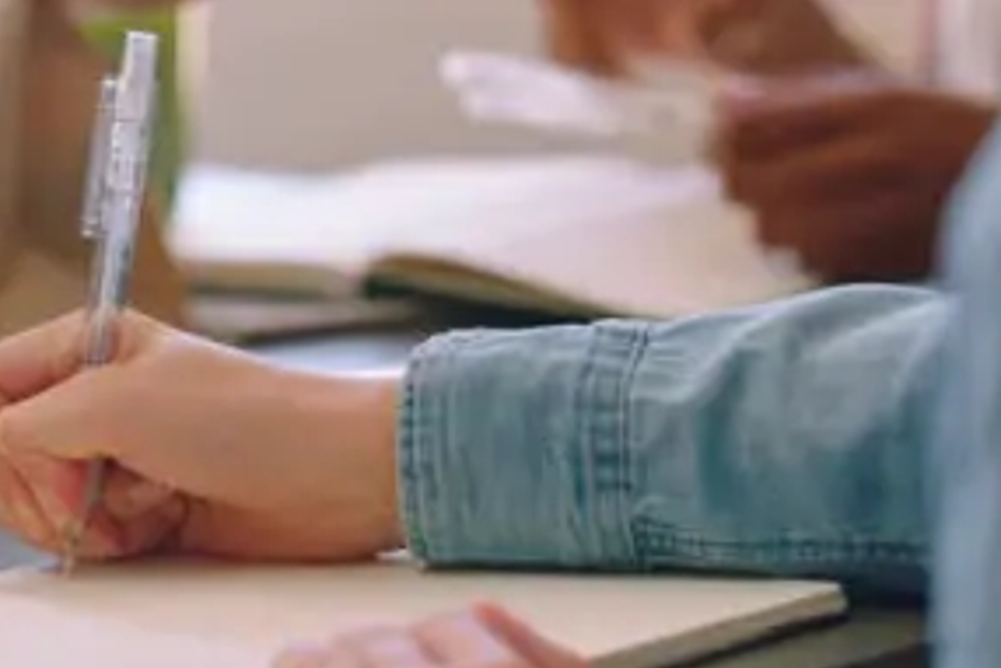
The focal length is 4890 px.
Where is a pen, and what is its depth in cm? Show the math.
Pixel: (110, 229)
Edge pixels: (68, 571), (138, 33)
Size in pixels = sqrt((138 - 68)**2 + (571 - 33)**2) = 543 px
Real size ~ 14.8 cm
Distance = focal length * real size / size in pixels = 4890 * 14.8 / 543 = 133.3 cm
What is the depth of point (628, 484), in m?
1.25
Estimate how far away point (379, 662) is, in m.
1.12
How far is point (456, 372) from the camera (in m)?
1.28
